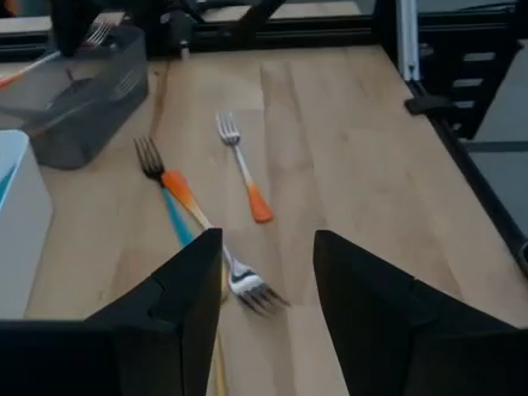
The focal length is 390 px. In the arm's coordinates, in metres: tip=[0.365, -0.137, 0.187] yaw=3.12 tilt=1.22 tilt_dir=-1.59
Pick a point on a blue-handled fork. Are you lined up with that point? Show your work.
Blue-handled fork: at (174, 209)
Going straight down, the gripper lands: below the image
Offset right in the image: about -0.076 m
Offset up in the image: about 0.200 m
Image right, in the arm's axes = (cos(yaw), sin(yaw)) = (cos(3.12), sin(3.12)) = (-1.000, 0.022)
Image up, in the arm's axes = (-sin(yaw), cos(yaw)) = (-0.022, -1.000)
Move = offset right * image right + offset up * image up = -0.076 * (-1.000, 0.022) + 0.200 * (-0.022, -1.000) = (0.072, -0.202) m
New position = tip + move = (0.365, -0.137) + (0.072, -0.202) = (0.437, -0.339) m
Distance to move = sqrt(0.072^2 + (-0.202)^2) = 0.214 m
Lined up (within 0.02 m)? 0.214 >= 0.02, so no
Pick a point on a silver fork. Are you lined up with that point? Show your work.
Silver fork: at (255, 291)
Going straight down, the gripper lands: below the image
Offset right in the image: about 0.000 m
Offset up in the image: about 0.111 m
Image right, in the arm's axes = (cos(yaw), sin(yaw)) = (cos(3.12), sin(3.12)) = (-1.000, 0.022)
Image up, in the arm's axes = (-sin(yaw), cos(yaw)) = (-0.022, -1.000)
Move = offset right * image right + offset up * image up = 0.000 * (-1.000, 0.022) + 0.111 * (-0.022, -1.000) = (-0.002, -0.111) m
New position = tip + move = (0.365, -0.137) + (-0.002, -0.111) = (0.363, -0.248) m
Distance to move = sqrt((-0.002)^2 + (-0.111)^2) = 0.111 m
Lined up (within 0.02 m)? 0.111 >= 0.02, so no
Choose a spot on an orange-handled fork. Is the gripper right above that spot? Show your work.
Orange-handled fork: at (243, 175)
Going straight down, the gripper lands: below the image
Offset right in the image: about -0.009 m
Offset up in the image: about 0.247 m
Image right, in the arm's axes = (cos(yaw), sin(yaw)) = (cos(3.12), sin(3.12)) = (-1.000, 0.022)
Image up, in the arm's axes = (-sin(yaw), cos(yaw)) = (-0.022, -1.000)
Move = offset right * image right + offset up * image up = -0.009 * (-1.000, 0.022) + 0.247 * (-0.022, -1.000) = (0.004, -0.247) m
New position = tip + move = (0.365, -0.137) + (0.004, -0.247) = (0.369, -0.384) m
Distance to move = sqrt(0.004^2 + (-0.247)^2) = 0.247 m
Lined up (within 0.02 m)? 0.247 >= 0.02, so no
